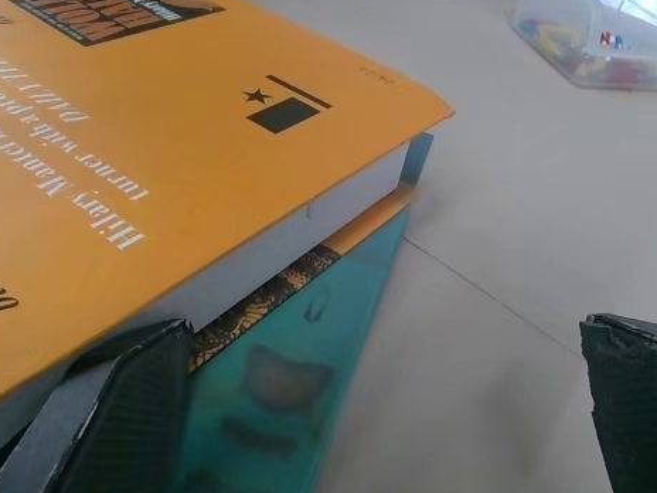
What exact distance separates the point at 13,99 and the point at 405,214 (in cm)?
9.5

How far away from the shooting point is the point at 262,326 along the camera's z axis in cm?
11.9

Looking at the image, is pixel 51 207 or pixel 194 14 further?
pixel 194 14

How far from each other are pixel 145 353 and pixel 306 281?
5.5 centimetres

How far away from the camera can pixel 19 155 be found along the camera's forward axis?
0.10 m

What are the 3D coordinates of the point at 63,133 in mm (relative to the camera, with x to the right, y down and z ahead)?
(-52, -22, 111)

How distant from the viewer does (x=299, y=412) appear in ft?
0.35

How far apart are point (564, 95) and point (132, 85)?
0.26m

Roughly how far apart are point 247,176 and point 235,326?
0.03 metres

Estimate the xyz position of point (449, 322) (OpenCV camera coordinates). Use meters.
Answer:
(0.036, 0.022, 0.162)

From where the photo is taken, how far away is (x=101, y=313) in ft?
0.26

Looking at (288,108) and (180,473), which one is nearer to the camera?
(180,473)

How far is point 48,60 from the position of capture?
13.5 cm

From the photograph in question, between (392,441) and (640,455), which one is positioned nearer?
(640,455)

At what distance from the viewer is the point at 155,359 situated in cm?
8.3

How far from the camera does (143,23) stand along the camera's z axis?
15.9 centimetres

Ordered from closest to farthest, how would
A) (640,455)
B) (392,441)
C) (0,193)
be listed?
(640,455) < (0,193) < (392,441)

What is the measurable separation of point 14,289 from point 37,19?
0.10 m

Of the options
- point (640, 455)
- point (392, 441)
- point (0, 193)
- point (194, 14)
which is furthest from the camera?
point (194, 14)

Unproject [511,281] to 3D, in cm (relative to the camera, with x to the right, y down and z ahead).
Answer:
(5.9, 1.1, 17.9)

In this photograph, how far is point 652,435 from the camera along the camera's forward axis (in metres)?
0.07

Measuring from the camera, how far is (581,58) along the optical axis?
322mm

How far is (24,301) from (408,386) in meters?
0.09
